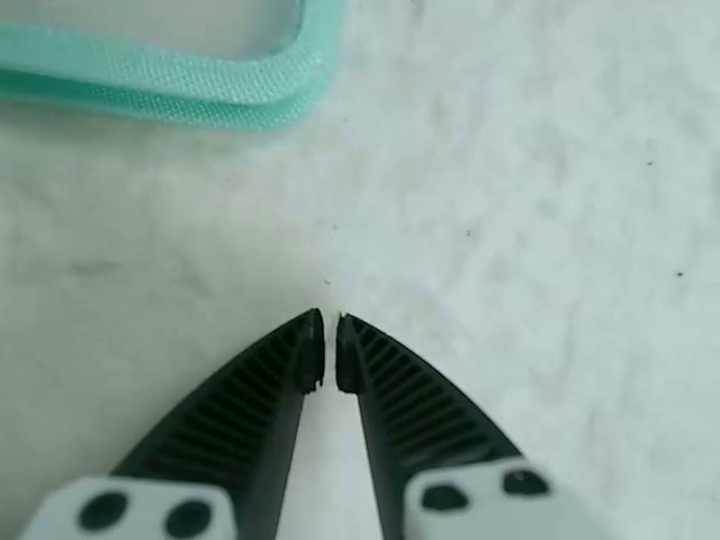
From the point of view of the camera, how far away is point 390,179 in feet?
0.477

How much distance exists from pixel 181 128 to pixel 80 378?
0.232 feet

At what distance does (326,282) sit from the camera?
0.141 m

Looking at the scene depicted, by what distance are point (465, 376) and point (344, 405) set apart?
0.034m

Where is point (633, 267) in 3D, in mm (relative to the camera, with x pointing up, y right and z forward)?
(1, 76, 148)

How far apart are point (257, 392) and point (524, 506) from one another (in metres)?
0.056

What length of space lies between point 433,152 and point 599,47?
61 millimetres

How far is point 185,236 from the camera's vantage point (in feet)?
0.453

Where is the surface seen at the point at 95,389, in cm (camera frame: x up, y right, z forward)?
(-3.1, -7.1, 13.0)

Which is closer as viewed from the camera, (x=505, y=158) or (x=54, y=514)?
(x=54, y=514)

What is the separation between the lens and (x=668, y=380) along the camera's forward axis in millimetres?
146

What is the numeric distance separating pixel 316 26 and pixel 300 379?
90mm

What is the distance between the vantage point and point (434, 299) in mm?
143

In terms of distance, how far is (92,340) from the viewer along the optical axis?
0.132 metres

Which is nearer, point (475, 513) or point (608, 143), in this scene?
point (475, 513)

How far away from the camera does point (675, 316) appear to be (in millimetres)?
148

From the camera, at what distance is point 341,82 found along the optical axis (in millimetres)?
146

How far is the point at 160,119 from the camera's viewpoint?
0.447 ft

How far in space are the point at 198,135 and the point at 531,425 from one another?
12.2 cm

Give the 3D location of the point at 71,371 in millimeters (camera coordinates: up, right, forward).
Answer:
(-26, -77, 130)

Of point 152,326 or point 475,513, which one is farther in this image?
point 152,326
